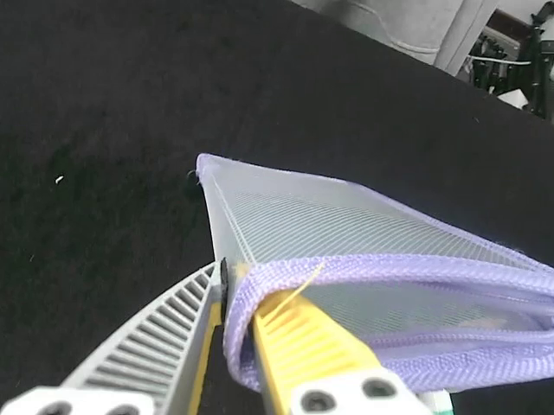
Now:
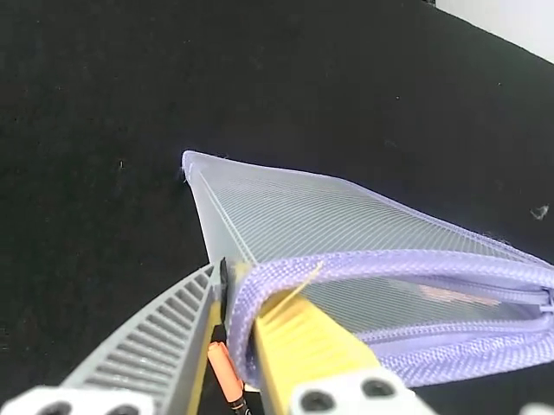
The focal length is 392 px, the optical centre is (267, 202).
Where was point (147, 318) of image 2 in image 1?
on the gripper
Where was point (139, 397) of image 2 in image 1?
on the gripper
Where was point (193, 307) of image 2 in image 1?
on the gripper
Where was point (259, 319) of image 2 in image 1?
moved
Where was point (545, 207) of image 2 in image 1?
out of view
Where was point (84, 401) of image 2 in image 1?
on the gripper
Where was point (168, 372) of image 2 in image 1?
on the gripper
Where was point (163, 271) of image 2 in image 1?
hidden
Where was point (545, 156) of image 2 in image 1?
out of view
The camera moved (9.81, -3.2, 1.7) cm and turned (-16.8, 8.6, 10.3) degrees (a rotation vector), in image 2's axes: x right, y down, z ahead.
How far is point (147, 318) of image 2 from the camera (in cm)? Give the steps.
Match in image 1: it moves with the camera, so can't triangulate
Estimated depth ~ 9.4 cm
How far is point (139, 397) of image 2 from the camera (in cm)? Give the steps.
Match in image 1: it moves with the camera, so can't triangulate
Estimated depth ~ 7.0 cm
